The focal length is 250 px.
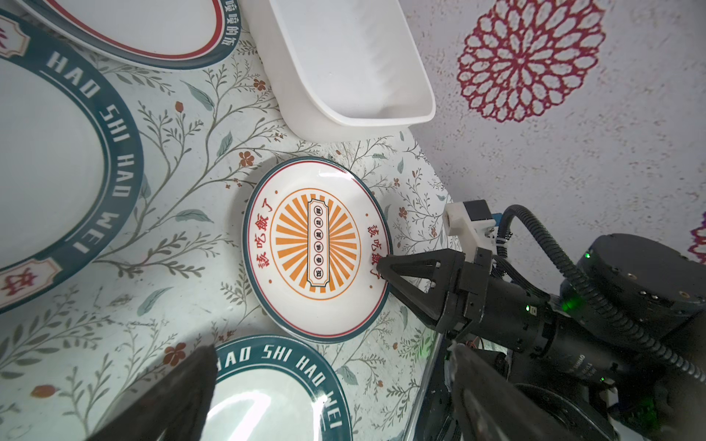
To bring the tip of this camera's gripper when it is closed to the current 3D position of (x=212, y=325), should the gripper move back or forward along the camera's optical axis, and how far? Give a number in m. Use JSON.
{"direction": "forward", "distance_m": 0.100}

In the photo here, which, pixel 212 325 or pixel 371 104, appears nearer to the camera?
pixel 212 325

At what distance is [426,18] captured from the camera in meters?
0.40

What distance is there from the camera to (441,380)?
318 millimetres

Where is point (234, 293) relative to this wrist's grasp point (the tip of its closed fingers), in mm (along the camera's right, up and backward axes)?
(-86, -10, -115)

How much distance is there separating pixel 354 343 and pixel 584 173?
453mm

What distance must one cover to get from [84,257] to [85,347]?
0.05 meters

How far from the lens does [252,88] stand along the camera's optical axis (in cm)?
26.9

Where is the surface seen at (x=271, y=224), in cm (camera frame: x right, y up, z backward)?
(-6.2, -0.6, -23.7)

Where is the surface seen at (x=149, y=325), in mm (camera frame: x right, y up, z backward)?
(-130, -70, -172)

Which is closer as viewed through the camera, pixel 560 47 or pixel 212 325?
pixel 212 325

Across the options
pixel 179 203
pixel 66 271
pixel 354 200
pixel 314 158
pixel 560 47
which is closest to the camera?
pixel 66 271

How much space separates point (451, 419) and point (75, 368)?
14.26 inches

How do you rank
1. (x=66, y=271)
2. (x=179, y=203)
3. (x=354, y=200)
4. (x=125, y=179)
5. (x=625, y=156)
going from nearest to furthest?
1. (x=66, y=271)
2. (x=125, y=179)
3. (x=179, y=203)
4. (x=354, y=200)
5. (x=625, y=156)

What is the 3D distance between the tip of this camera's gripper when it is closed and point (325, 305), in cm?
16.4

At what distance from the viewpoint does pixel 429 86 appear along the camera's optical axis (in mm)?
365

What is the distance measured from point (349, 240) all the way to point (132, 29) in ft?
0.88

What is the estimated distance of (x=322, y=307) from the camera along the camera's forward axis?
0.25 meters

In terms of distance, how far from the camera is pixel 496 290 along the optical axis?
0.690 feet

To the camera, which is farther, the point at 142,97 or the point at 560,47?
the point at 560,47

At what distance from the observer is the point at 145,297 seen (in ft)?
0.57

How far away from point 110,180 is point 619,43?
22.21 inches

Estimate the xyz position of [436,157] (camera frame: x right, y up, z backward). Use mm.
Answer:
(211, 119, -519)

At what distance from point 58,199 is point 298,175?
0.17 metres

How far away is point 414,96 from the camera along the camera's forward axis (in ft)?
1.23

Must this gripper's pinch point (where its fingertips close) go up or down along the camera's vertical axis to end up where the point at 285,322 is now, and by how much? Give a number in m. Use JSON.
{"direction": "down", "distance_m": 0.036}

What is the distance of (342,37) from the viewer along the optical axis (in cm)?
37.2
